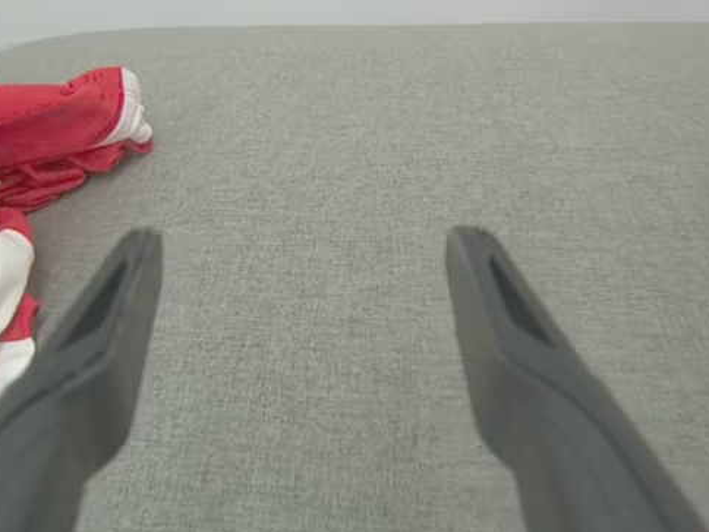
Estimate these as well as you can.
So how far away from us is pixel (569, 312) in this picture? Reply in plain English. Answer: Its depth is about 0.237 m.
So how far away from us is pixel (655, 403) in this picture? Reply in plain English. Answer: Its depth is about 0.213 m.
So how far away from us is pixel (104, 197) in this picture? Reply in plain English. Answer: Its depth is about 0.295 m.
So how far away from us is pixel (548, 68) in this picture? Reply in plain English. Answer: Its depth is about 0.380 m.
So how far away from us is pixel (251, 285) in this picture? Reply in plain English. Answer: Its depth is about 0.251 m.
